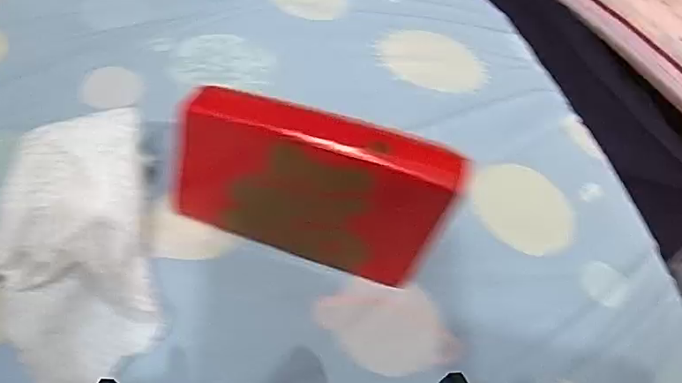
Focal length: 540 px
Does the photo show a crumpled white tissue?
Yes

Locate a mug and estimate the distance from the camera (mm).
I don't see the mug anywhere in the frame.

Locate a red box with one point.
column 321, row 188

